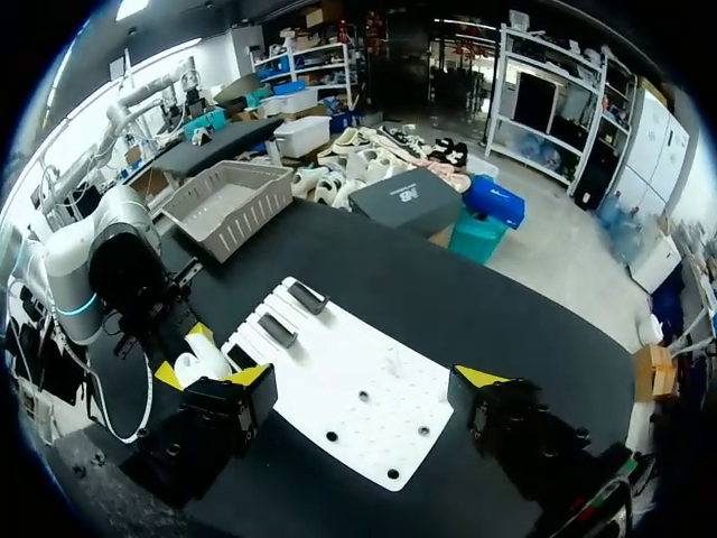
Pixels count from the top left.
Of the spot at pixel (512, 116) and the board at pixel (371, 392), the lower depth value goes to the board at pixel (371, 392).
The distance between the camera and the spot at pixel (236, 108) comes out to 247.6 centimetres.
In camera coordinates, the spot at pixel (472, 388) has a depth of 8.2 centimetres.
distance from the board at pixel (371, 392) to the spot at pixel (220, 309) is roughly 27.1 centimetres
